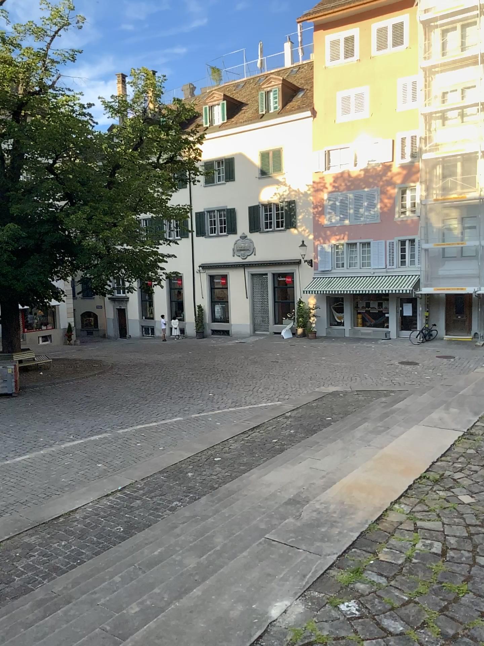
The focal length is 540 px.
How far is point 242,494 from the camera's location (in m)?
3.90

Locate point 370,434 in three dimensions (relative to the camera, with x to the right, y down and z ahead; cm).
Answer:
(106, 96, 438)

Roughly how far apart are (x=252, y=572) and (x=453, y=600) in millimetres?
764

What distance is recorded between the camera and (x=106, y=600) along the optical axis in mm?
2488

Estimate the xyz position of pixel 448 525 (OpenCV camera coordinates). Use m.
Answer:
(0.98, 0.99, 2.54)

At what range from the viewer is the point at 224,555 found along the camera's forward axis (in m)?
2.50

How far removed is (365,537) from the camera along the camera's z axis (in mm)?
2428

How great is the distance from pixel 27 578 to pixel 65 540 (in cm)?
88

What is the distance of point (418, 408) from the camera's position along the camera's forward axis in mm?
4551

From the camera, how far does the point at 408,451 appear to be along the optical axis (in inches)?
134

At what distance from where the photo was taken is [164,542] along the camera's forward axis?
3.37 metres

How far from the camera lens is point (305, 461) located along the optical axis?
434 cm

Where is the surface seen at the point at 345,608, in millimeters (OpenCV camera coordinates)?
(374, 1045, 1921)

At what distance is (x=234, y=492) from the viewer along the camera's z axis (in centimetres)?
419
